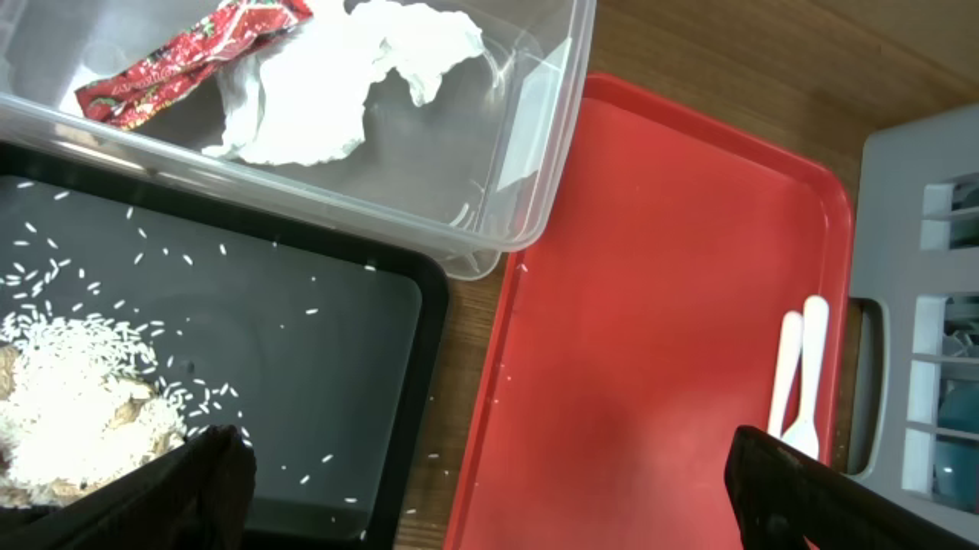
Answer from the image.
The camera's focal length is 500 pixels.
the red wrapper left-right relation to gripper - Left.
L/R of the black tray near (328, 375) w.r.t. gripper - Left.
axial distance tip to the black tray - 17.4 cm.
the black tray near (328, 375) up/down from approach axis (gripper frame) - Down 11.5 cm.
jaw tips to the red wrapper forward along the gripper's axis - 20.8 cm.
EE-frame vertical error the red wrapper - Up 4.1 cm.
